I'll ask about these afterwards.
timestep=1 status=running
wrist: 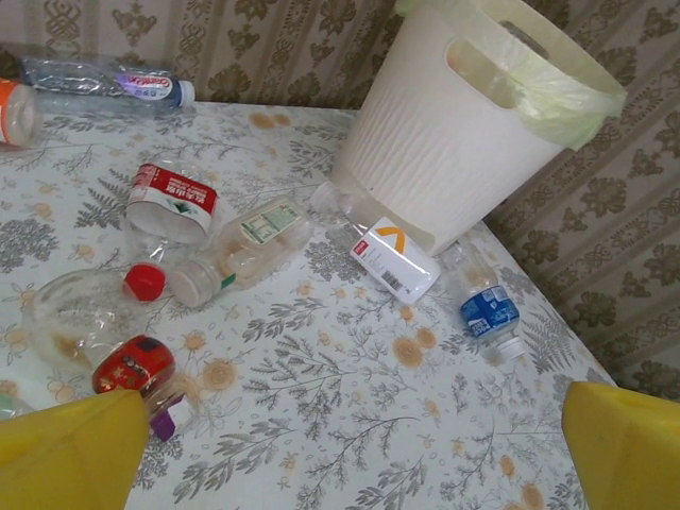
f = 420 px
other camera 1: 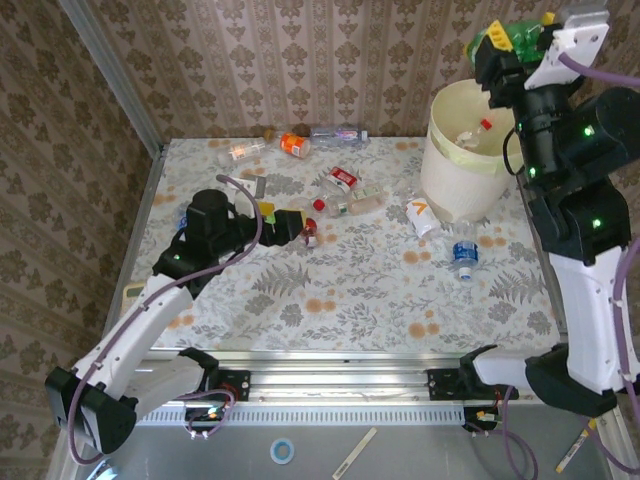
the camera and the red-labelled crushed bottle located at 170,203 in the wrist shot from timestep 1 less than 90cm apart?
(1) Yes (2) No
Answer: 1
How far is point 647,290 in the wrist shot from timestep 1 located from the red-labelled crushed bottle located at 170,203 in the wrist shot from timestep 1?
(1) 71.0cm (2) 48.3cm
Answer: 1
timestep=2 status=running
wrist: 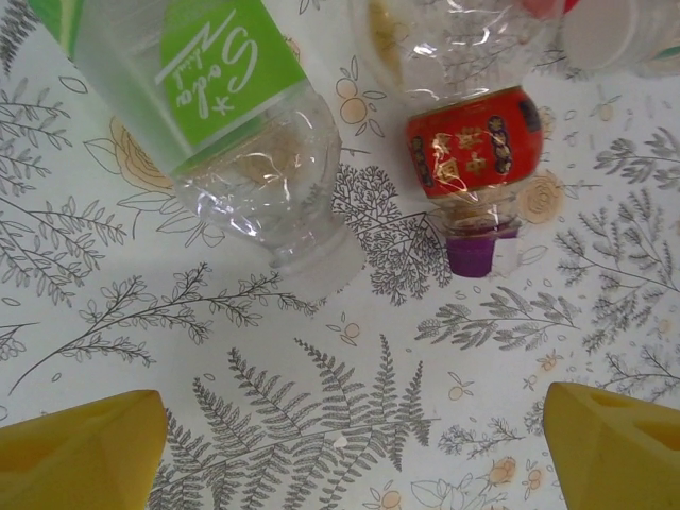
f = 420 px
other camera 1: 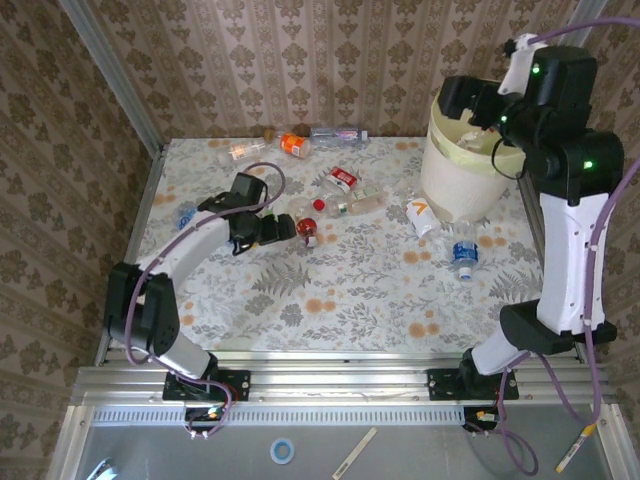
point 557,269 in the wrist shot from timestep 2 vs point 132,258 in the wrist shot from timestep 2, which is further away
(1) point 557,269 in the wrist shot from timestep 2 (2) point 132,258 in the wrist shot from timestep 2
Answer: 1
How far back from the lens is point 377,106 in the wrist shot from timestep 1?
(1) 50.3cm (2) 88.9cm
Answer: 1
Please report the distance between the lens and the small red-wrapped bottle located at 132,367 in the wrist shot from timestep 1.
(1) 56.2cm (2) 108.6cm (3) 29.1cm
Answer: 3
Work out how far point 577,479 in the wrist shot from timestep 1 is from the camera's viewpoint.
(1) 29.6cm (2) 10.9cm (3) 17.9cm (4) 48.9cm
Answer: 4
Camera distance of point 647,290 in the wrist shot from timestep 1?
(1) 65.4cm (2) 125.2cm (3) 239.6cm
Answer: 1
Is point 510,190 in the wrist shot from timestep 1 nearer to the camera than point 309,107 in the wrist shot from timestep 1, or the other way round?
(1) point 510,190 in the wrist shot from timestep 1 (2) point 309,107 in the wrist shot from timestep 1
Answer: 1
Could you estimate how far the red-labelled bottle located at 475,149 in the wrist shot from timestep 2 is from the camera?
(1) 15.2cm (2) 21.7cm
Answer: 1
